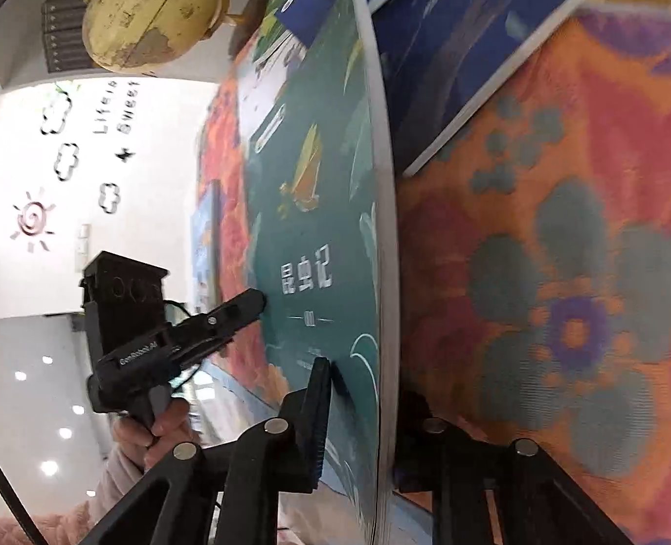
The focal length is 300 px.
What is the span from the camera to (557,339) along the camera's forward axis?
0.064 metres

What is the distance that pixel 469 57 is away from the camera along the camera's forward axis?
7.4 cm

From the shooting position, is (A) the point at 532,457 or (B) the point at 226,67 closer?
(A) the point at 532,457

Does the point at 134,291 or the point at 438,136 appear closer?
the point at 438,136

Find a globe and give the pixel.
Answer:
[152,8]

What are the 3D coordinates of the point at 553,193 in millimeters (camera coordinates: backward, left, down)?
(-63, -57, -22)

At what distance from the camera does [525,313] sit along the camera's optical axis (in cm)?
7.2

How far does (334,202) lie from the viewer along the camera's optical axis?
11.8 cm

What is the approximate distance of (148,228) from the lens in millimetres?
1353

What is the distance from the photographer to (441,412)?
3.85 inches

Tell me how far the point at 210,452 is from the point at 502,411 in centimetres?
9.0

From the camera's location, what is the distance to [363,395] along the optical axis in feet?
0.331

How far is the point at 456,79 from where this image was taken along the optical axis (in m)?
0.081

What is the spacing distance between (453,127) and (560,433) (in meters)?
0.102

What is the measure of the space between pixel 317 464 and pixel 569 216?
0.094 meters

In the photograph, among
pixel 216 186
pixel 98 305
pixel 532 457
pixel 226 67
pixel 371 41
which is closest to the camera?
pixel 532 457

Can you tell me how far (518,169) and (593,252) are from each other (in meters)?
0.032

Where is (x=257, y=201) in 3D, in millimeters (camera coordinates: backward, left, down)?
(-211, 57, -52)
